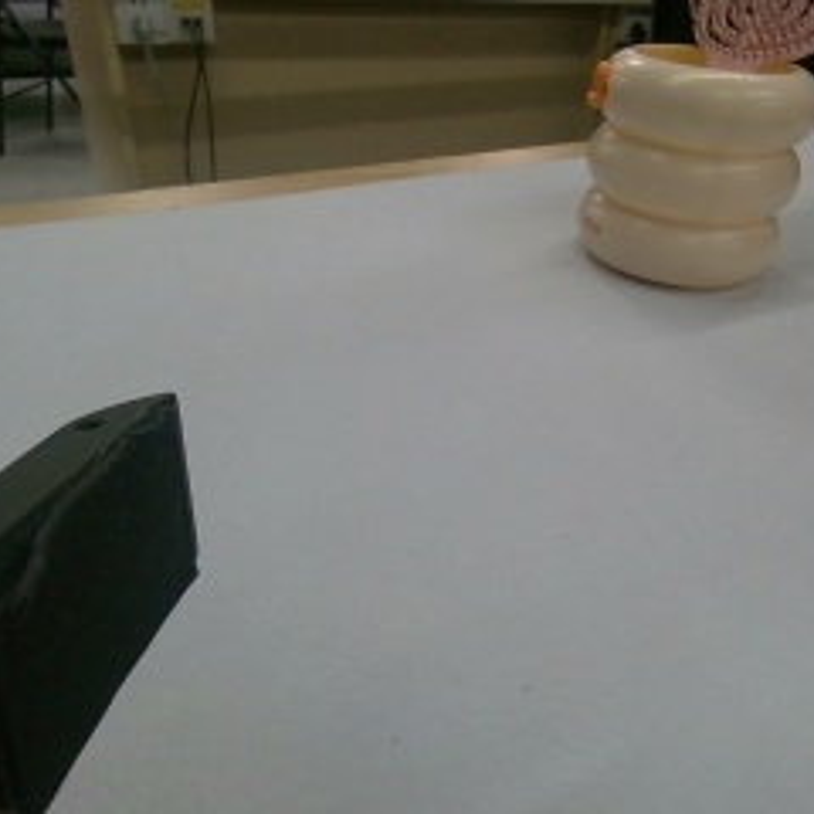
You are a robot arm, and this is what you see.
Where would you grab the cream holder located at (707, 127), its left or right side, to pull it in toward the middle of the image? -> Left
Which side of the image centre is crowded by the pink plastic vented hairbrush, left or right? -> Right
